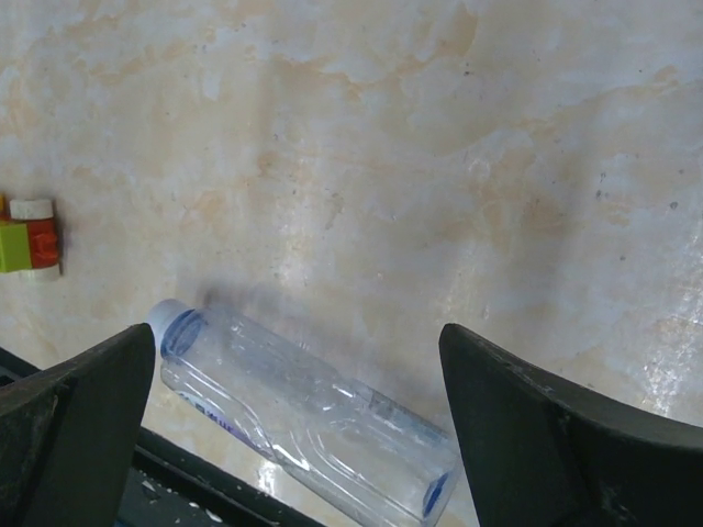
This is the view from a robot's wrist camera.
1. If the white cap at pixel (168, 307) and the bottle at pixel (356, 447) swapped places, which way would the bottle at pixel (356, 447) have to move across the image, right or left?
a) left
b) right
a
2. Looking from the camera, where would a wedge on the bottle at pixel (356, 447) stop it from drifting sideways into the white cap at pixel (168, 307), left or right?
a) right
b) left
b
